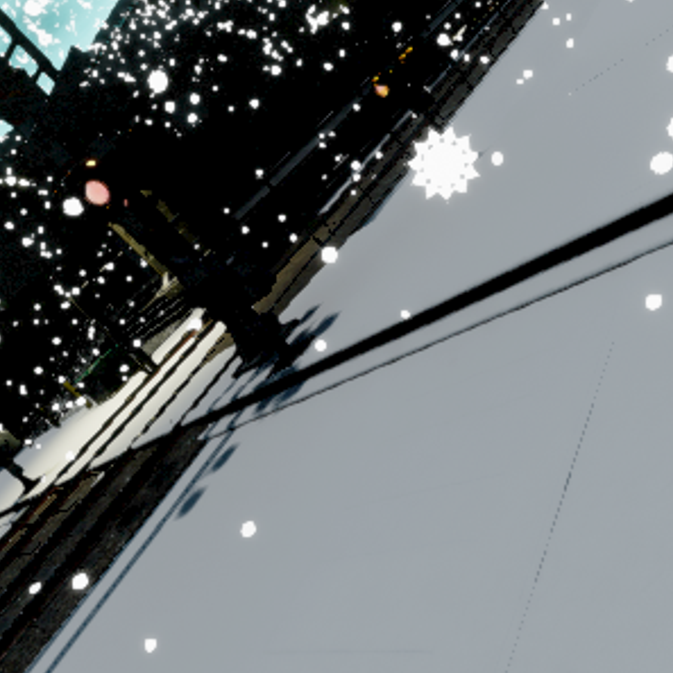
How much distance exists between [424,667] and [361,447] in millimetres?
3196

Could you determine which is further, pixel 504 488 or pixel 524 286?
pixel 524 286

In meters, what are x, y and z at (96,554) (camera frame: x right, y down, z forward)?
(-3.47, 3.19, 10.81)

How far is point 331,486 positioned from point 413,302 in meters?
2.64

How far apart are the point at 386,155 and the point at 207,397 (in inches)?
445

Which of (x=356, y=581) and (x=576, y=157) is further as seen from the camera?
(x=576, y=157)

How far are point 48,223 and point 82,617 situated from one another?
30232 millimetres

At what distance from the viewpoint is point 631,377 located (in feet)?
15.9

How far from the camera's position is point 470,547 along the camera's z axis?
15.4 ft

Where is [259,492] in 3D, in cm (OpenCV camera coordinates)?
(-85, 178, 827)

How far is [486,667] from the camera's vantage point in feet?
12.4

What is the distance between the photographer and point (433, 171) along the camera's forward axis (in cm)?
150

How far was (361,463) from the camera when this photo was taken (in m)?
6.91

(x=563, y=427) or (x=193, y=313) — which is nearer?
(x=563, y=427)

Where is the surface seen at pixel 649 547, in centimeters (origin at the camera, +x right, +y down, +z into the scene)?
(162, 109, 359)

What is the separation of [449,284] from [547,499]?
4035 mm

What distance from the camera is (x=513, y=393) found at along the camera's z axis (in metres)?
5.85

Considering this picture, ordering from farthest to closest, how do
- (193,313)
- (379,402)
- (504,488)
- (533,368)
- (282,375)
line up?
(193,313) > (282,375) > (379,402) > (533,368) > (504,488)

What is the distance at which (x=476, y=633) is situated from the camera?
403 cm

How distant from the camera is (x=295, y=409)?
32.0 ft

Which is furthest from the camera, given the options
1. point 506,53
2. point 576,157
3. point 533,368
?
point 506,53

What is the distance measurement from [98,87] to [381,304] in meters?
5.63

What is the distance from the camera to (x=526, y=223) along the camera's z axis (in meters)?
8.02
